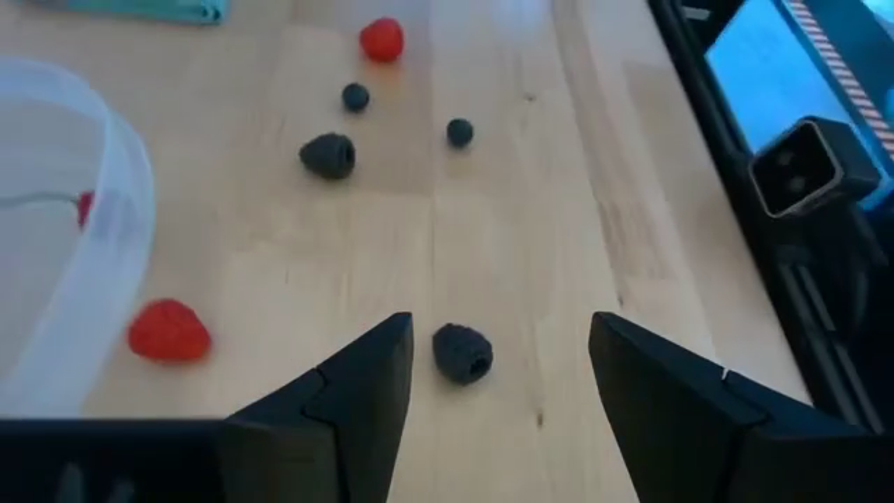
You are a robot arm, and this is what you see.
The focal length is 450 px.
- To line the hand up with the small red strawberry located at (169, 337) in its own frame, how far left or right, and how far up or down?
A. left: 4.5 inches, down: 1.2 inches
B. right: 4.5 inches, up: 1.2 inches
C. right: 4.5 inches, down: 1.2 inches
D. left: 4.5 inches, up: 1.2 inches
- A
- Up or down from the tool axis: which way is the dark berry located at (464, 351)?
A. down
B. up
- A
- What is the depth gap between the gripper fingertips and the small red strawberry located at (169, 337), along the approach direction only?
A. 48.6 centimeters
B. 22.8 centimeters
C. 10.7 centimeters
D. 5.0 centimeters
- D
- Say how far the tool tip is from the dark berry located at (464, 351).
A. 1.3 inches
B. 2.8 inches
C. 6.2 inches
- B
